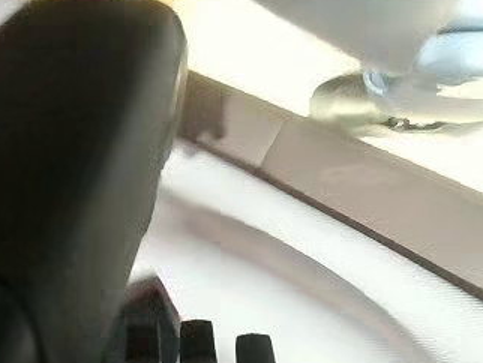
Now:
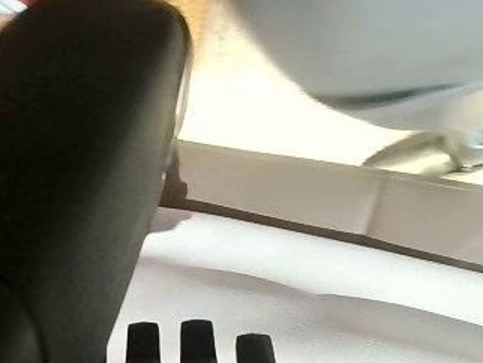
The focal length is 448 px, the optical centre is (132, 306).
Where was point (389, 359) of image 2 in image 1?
[206, 258]
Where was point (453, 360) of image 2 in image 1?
[254, 269]
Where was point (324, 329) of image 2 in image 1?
[168, 227]
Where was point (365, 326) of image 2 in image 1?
[201, 231]
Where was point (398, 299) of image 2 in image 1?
[241, 217]
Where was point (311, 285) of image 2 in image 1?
[177, 192]
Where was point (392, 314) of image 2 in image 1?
[229, 227]
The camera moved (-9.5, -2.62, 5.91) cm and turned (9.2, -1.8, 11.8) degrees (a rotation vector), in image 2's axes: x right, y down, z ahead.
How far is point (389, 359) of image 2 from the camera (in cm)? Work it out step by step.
In image 1: (206, 258)
Lens distortion: small
Without the rotation = (206, 258) rotated by (-9.2, 1.8, -11.8) degrees = (216, 314)
Disparity in x = 216 − 389 = -173 px
Pixels from centre = 216 − 132 = 84 px
Depth = (focal length × move right − pixels from centre × move ahead) / disparity = (448 × (-9.5) − 84 × 5.91) / (-173) = (-4256 − 496.44) / (-173) = -4752.44 / (-173) = 27.5 cm
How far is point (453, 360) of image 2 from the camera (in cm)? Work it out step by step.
In image 1: (254, 269)
Lens distortion: small
Without the rotation = (254, 269) rotated by (-9.2, 1.8, -11.8) degrees = (266, 315)
Disparity in x = 266 − 453 = -187 px
Pixels from centre = 266 − 132 = 134 px
Depth = (focal length × move right − pixels from centre × move ahead) / disparity = (448 × (-9.5) − 134 × 5.91) / (-187) = (-4256 − 791.94) / (-187) = -5047.94 / (-187) = 27.0 cm
